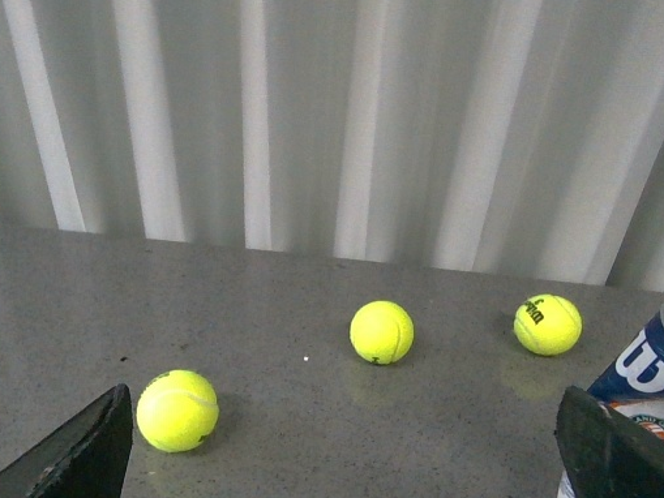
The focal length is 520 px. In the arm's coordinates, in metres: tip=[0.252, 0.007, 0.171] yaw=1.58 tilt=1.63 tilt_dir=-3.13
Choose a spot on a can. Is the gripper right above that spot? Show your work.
Can: at (655, 410)
Where the gripper would land: below the picture
Offset right in the picture ≈ 0.213 m
Offset up in the picture ≈ 0.165 m
Picture right, in the arm's axes = (cos(yaw), sin(yaw)) = (cos(1.58), sin(1.58)) = (-0.009, 1.000)
Picture up, in the arm's axes = (-sin(yaw), cos(yaw)) = (-1.000, -0.009)
Move = offset right × picture right + offset up × picture up = 0.213 × (-0.009, 1.000) + 0.165 × (-1.000, -0.009) = (-0.167, 0.212) m
New position = tip + move = (0.252, 0.007) + (-0.167, 0.212) = (0.085, 0.219) m
Distance to move = √((-0.167)² + 0.212²) = 0.270 m
Lined up (within 0.02 m)? 0.270 ≥ 0.02, so no
